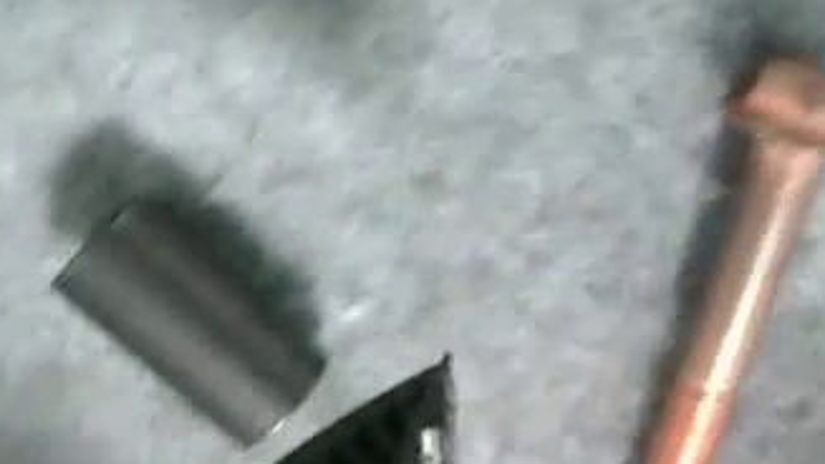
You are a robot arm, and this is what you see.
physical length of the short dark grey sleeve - 0.033 m
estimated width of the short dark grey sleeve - 0.016 m
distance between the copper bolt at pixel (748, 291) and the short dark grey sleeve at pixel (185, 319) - 0.074 m
